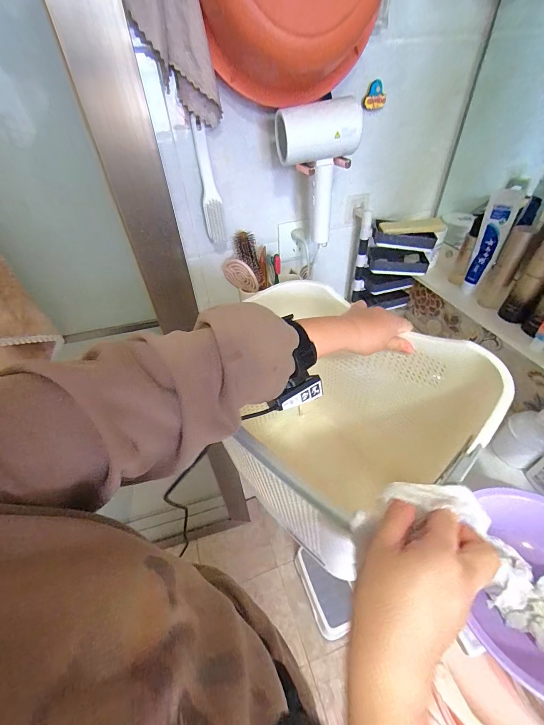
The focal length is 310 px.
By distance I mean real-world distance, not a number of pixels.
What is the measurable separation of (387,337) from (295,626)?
122.2 centimetres

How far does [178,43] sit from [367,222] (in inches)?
15.92

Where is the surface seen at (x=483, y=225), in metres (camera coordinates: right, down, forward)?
(0.375, -0.243, 0.551)

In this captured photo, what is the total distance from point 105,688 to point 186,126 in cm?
58.8

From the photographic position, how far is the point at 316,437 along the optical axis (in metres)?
0.721

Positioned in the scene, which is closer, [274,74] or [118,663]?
[118,663]

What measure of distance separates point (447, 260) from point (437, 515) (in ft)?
2.025

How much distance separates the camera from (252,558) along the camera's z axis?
1250 mm

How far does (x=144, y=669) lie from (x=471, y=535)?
236 millimetres

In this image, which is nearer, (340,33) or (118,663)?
(118,663)

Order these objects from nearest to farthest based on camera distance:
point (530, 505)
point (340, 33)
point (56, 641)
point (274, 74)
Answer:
point (56, 641)
point (340, 33)
point (274, 74)
point (530, 505)

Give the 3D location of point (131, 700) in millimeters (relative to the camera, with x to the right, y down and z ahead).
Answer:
(-70, 169, 155)

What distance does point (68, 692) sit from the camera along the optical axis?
0.144m

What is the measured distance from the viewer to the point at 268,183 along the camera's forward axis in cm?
55.5

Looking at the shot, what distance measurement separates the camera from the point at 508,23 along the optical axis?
0.455m

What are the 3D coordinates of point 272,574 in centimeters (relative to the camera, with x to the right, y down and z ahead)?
(0.1, 83.1, 121.7)

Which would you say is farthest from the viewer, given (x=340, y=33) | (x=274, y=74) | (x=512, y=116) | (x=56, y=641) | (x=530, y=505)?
(x=512, y=116)

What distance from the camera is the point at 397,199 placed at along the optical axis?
61.4 cm

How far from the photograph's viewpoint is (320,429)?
0.719 m

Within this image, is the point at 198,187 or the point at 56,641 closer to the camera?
the point at 56,641

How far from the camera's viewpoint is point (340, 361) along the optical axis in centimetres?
56.0

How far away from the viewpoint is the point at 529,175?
2.107 feet

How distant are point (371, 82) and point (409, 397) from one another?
1.560 feet
